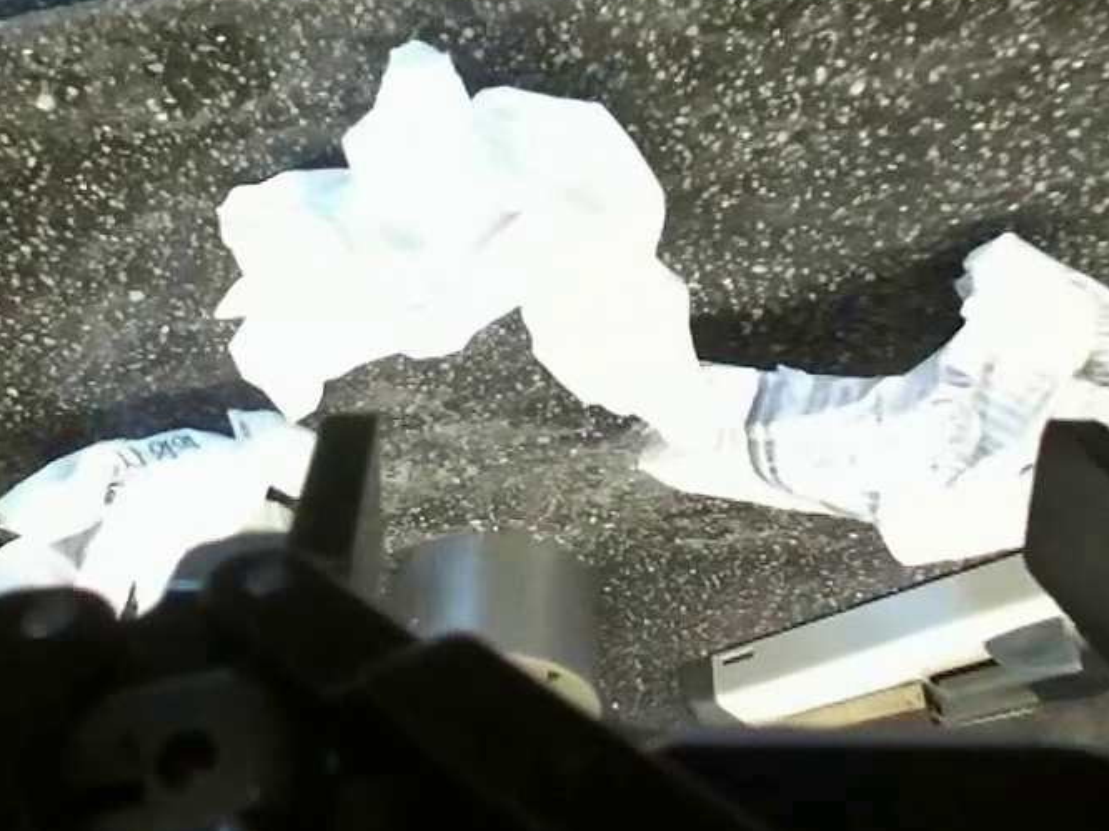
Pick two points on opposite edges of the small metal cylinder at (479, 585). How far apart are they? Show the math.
Real size ≈ 8.1 cm
Endpoints: (404, 552), (600, 640)
Size in pixels = √((600 - 404)² + (640 - 552)²) = 215 px
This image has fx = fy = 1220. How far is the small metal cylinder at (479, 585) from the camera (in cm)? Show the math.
Depth = focal length × real size / size in pixels = 1220 × 8.1 / 215 = 46.0 cm
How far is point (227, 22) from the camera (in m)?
0.293
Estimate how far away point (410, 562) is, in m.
0.461
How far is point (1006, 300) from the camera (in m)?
0.300
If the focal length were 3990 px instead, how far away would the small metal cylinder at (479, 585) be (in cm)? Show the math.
Depth = focal length × real size / size in pixels = 3990 × 8.1 / 215 = 150.3 cm
